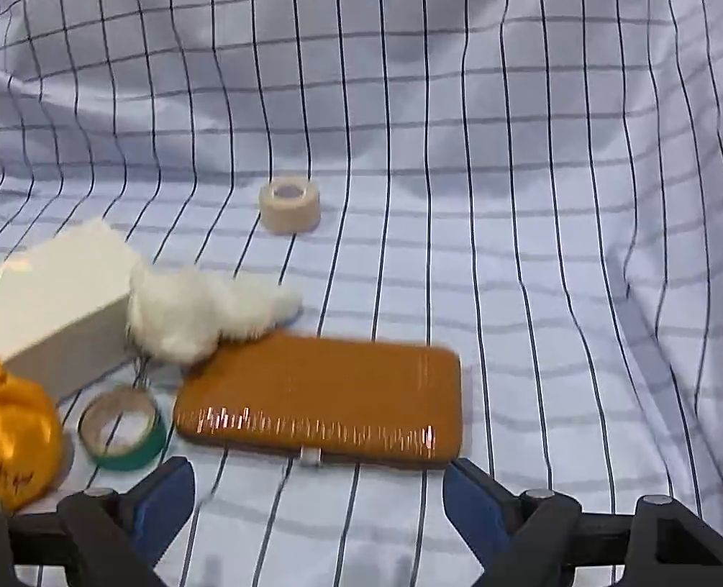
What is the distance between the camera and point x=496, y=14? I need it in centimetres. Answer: About 37.5 centimetres
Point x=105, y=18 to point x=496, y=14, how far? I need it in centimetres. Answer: About 32.1 centimetres
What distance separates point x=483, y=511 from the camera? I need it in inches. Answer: About 3.9 inches
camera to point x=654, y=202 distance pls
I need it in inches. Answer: About 13.9 inches
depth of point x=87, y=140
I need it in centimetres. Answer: About 42.7 centimetres
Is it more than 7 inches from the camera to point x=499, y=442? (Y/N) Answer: Y
